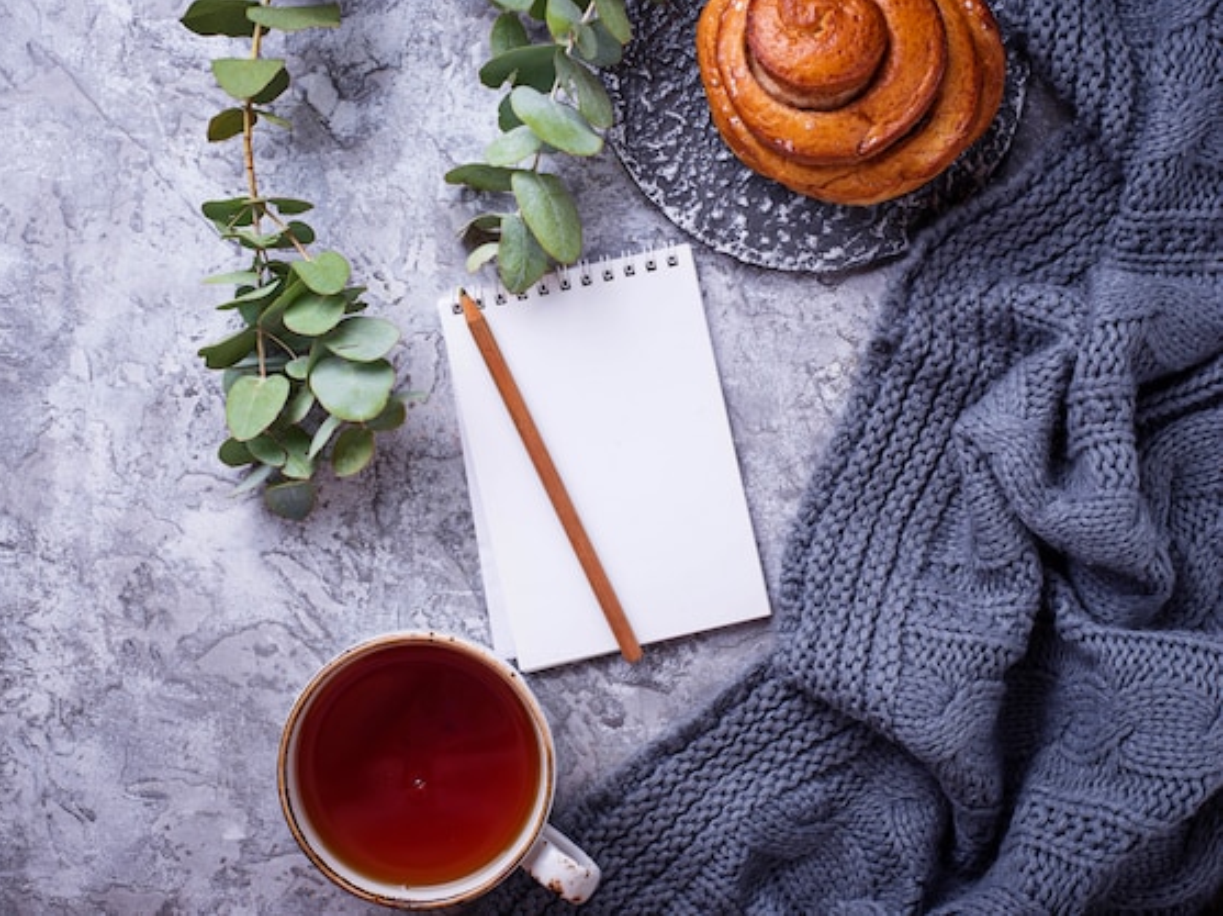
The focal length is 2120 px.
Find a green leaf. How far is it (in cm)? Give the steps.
Location: (550, 214)
Edges: (525, 174), (576, 258)
Apparent size = sqrt((576 - 525)^2 + (258 - 174)^2) = 98 px
Physical size: about 3.8 cm
Distance = focal length * physical size / apparent size = 2120 * 3.8 / 98 = 82.2 cm
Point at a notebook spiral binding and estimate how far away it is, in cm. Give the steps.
Location: (578, 277)
Edges: (451, 308), (677, 253)
Apparent size = sqrt((677 - 451)^2 + (308 - 253)^2) = 233 px
Physical size: about 9.5 cm
Distance = focal length * physical size / apparent size = 2120 * 9.5 / 233 = 86.4 cm
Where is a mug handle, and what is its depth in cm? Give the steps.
Location: (563, 866)
Edges: (536, 842), (591, 892)
Apparent size = sqrt((591 - 536)^2 + (892 - 842)^2) = 74 px
Physical size: about 2.9 cm
Distance = focal length * physical size / apparent size = 2120 * 2.9 / 74 = 83.1 cm
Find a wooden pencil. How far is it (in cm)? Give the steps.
Location: (552, 479)
Edges: (464, 295), (635, 660)
Apparent size = sqrt((635 - 464)^2 + (660 - 295)^2) = 403 px
Physical size: about 16.3 cm
Distance = focal length * physical size / apparent size = 2120 * 16.3 / 403 = 85.7 cm
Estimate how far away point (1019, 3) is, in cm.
84.0
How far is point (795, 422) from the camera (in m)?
0.872
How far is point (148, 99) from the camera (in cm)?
87.6
